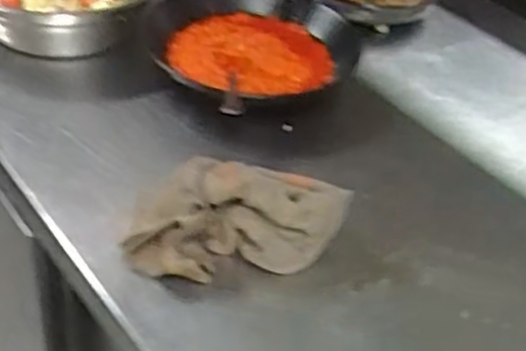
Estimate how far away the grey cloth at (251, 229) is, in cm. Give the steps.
Opposite edges: (134, 212), (335, 236)
True span ≈ 17.2 cm
Span in the image = √((335 − 134)² + (236 − 212)²) = 202 px
Focal length ≈ 710 px
Distance from the camera = focal length × true span / span in the image = 710 × 17.2 / 202 = 60.5 cm
